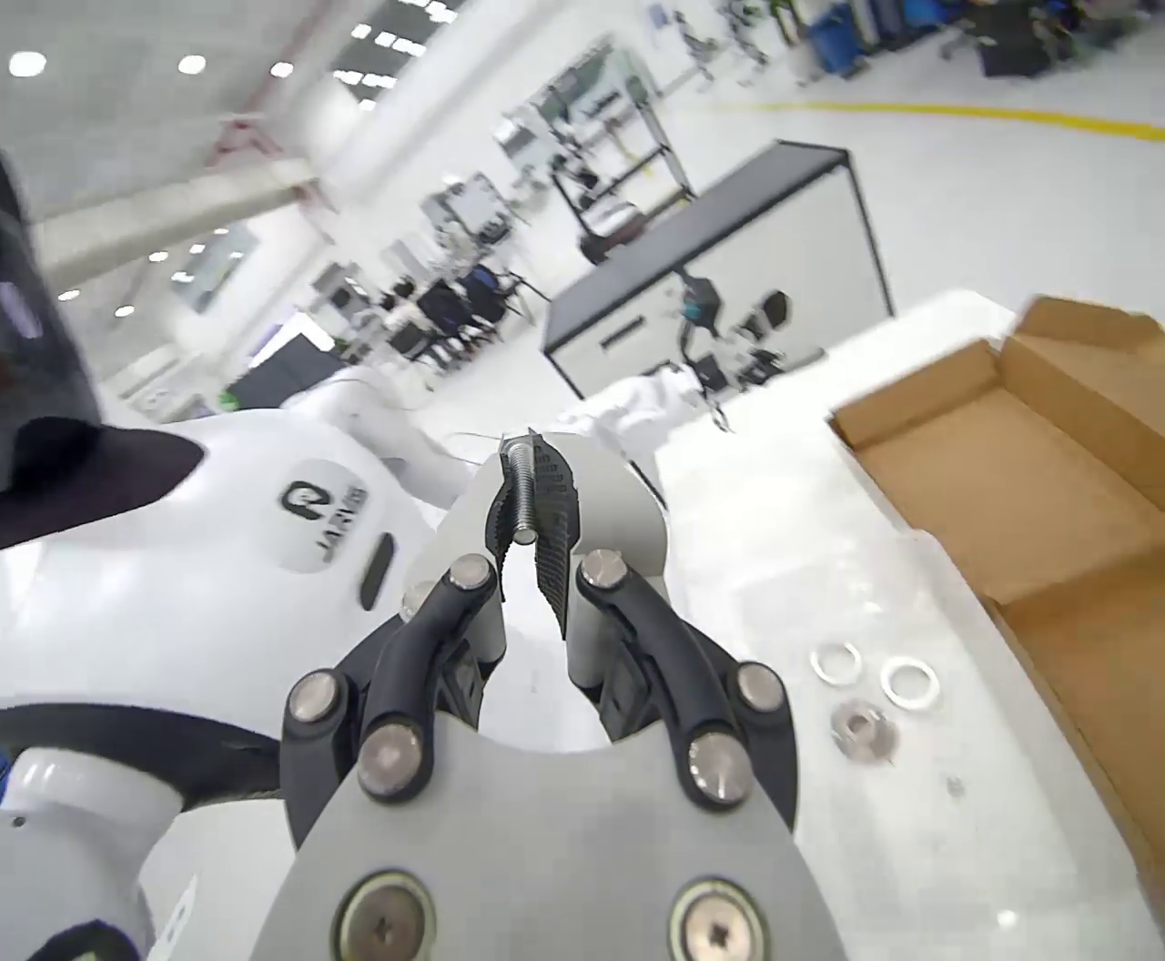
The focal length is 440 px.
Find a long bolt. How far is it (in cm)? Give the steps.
Location: (520, 451)
Endpoints: (517, 438), (528, 544)
Apparent span = sqrt((528 - 517)**2 + (544 - 438)**2) = 107 px
True span ~ 3.1 cm
Distance = focal length * true span / apparent span = 440 * 3.1 / 107 = 12.7 cm
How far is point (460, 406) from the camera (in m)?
3.847
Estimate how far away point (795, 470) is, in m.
0.660
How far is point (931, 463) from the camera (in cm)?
53.3
